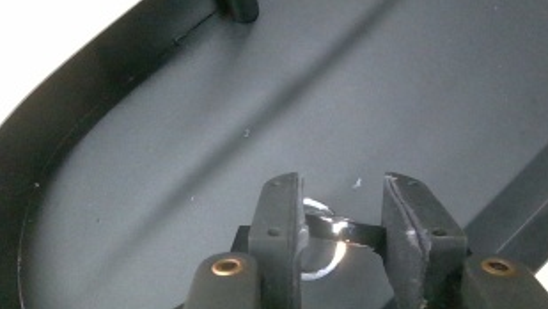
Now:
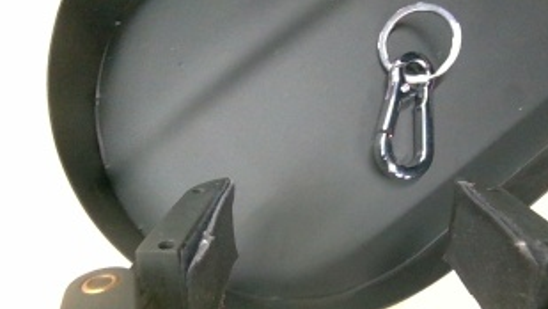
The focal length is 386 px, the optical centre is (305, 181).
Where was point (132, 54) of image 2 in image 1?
[51, 214]
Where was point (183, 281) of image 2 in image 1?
on the gripper
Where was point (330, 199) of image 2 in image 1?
out of view
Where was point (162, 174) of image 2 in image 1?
out of view
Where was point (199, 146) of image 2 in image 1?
[120, 303]
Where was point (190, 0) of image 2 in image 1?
[106, 154]
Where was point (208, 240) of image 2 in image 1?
on the gripper
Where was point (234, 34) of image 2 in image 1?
[150, 183]
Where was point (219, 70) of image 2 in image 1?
[136, 222]
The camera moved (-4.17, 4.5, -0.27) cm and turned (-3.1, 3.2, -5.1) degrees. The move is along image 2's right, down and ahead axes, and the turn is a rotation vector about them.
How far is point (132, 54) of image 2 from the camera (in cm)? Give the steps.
In image 1: (51, 214)
Lens distortion: small
Corrected for the turn = (51, 214) rotated by (3.1, -3.2, 5.1) degrees = (18, 169)
Parallax in y = 169 − 54 = 115 px
Pixels from centre = 169 − 181 = -12 px
Depth = (focal length × move down − pixels from centre × move ahead) ÷ parallax = (386 × 4.5 − (-12) × (-0.27)) ÷ 115 = (1737 − 3.24) ÷ 115 = 1733.76 ÷ 115 = 15.1 cm
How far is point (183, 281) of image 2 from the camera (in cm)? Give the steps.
In image 1: it moves with the camera, so can't triangulate
Estimated depth ≈ 6.9 cm
